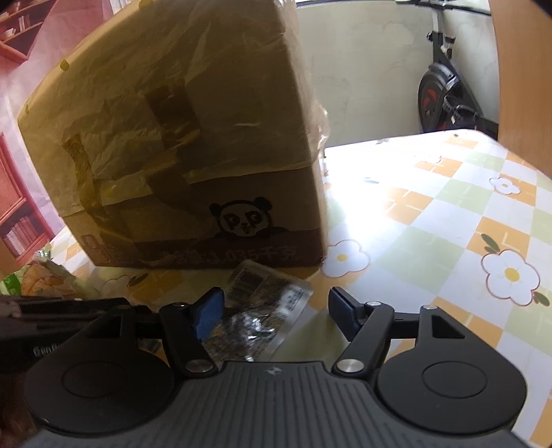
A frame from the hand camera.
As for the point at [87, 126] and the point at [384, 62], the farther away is the point at [384, 62].
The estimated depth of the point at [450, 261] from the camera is 15.9 centimetres.
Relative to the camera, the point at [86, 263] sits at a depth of 29.8 centimetres.
